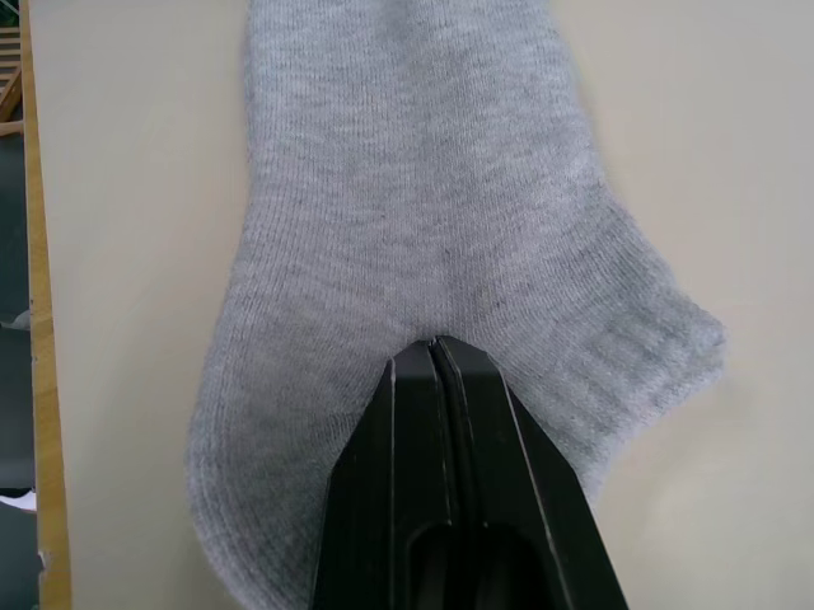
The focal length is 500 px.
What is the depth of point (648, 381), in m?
0.084
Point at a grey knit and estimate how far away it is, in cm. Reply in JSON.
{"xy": [434, 200], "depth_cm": 10.5}
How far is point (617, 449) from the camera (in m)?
0.083
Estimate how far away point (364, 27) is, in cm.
12.2
